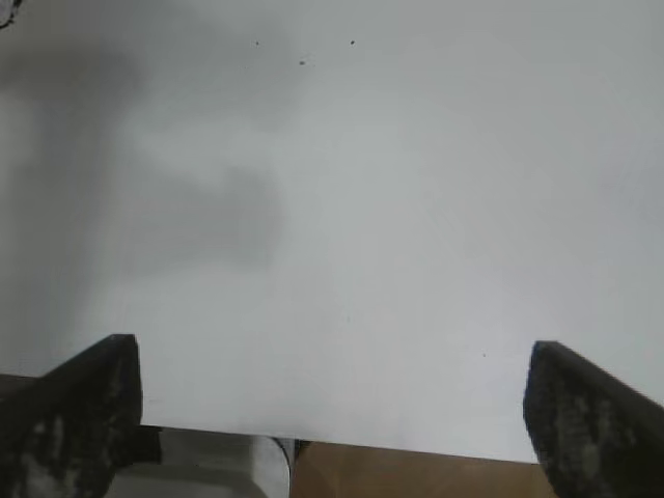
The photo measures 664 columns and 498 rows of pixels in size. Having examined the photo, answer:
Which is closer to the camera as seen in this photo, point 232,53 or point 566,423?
point 566,423

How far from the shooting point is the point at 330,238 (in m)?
0.363

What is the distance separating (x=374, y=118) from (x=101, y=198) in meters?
0.194

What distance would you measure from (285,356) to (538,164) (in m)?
0.216

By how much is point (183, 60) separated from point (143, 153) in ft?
0.226

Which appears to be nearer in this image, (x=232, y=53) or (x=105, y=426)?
(x=105, y=426)

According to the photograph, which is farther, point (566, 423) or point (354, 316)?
point (354, 316)

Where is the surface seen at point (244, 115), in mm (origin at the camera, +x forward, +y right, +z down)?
(367, -63, -84)

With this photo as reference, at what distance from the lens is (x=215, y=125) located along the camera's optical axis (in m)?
0.367

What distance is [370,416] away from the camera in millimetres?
356

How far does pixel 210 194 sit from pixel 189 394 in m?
0.136

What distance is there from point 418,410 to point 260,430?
0.347ft

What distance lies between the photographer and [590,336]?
0.358m

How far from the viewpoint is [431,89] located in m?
0.366

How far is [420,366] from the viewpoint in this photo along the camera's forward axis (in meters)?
0.359

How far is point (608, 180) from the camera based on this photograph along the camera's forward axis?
36.4 cm

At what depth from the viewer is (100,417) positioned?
0.333 ft

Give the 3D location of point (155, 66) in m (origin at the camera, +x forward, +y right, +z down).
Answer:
(0.368, -0.124, -0.117)

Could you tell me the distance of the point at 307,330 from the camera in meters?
0.360

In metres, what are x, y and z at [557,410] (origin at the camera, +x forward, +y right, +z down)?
(0.108, 0.045, 0.035)

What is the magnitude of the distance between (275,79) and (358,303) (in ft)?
0.538
